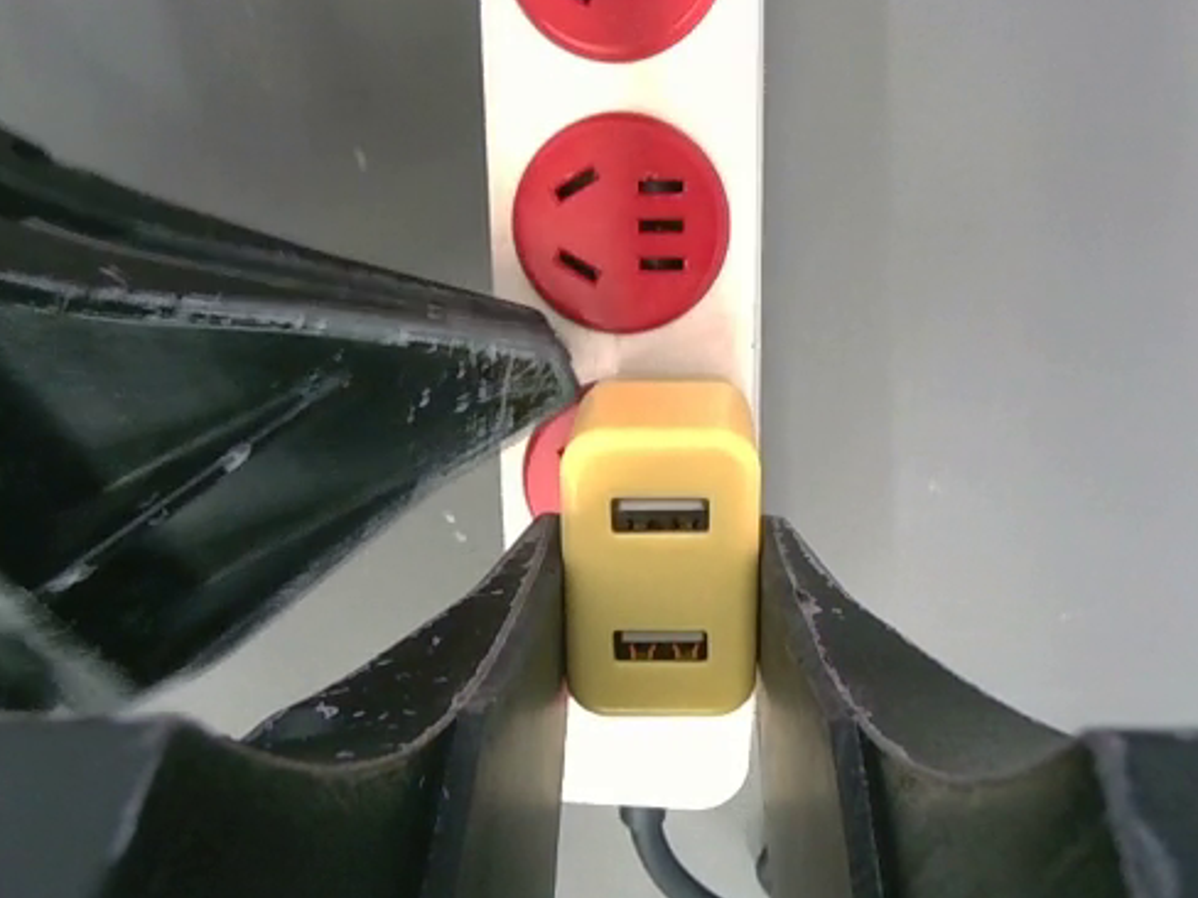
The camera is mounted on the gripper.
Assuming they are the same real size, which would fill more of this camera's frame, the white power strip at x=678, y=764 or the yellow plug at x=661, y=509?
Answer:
The yellow plug
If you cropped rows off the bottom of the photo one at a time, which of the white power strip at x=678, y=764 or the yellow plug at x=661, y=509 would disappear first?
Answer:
The white power strip
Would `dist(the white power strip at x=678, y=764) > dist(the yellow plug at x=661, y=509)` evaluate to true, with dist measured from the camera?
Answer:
Yes
